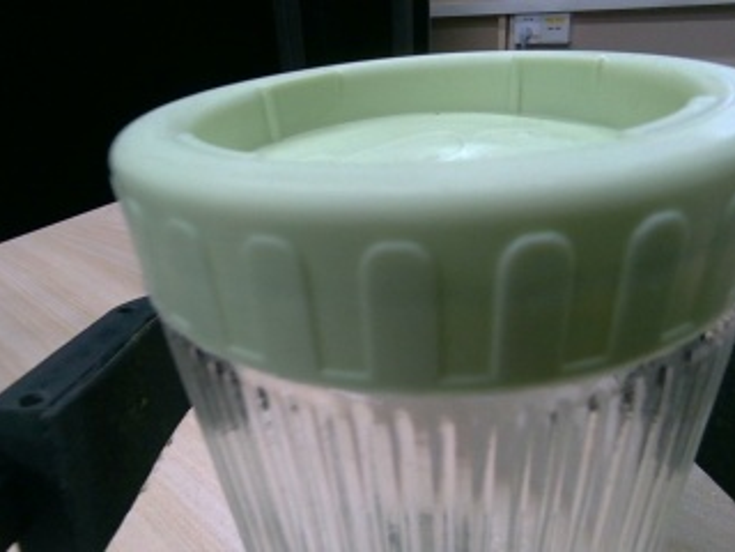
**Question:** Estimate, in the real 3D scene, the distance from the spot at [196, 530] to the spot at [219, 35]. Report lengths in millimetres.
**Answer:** 1001 mm

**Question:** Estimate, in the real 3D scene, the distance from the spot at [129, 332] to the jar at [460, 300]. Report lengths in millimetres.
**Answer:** 57 mm

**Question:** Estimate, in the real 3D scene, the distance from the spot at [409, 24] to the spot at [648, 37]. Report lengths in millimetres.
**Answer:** 1336 mm

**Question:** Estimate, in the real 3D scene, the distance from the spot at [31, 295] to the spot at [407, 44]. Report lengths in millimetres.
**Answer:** 294 mm

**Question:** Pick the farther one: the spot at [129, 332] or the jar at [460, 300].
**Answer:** The spot at [129, 332]

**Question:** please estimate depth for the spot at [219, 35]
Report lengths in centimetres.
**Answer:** 96.9 cm

